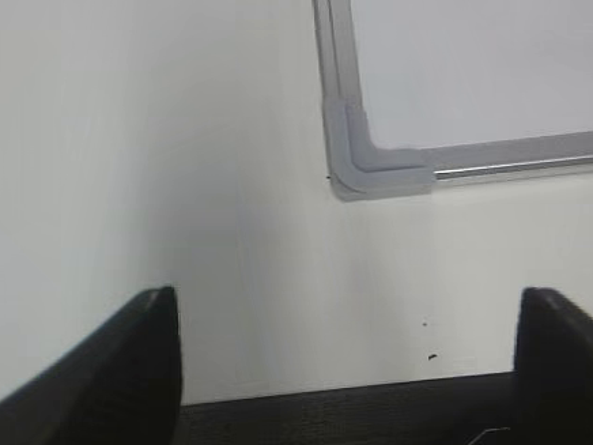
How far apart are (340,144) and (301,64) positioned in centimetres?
4.9

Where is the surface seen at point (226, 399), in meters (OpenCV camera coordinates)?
(-0.031, 0.077, 0.306)

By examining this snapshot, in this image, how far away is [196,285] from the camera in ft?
1.04

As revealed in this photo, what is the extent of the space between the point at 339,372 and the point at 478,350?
6.2 centimetres

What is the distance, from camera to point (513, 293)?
0.30 m

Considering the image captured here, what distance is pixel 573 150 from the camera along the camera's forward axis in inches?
12.23

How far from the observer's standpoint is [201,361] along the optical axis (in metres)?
0.31

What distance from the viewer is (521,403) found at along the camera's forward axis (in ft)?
0.38

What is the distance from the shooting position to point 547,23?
32.6 cm

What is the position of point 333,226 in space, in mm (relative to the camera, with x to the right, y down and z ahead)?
(18, 2, 317)

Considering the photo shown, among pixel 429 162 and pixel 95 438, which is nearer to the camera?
pixel 95 438

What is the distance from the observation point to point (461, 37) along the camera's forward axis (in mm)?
328

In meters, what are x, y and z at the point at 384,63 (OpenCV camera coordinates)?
(0.044, -0.080, 0.329)

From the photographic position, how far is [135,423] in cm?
10.2

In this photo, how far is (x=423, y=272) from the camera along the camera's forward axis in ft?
1.02

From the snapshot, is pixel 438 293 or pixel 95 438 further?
pixel 438 293

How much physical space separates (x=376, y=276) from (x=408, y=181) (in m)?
0.05

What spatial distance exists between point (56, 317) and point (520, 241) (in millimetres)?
217

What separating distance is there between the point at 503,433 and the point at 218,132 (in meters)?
0.19

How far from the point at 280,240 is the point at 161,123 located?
8.5 centimetres
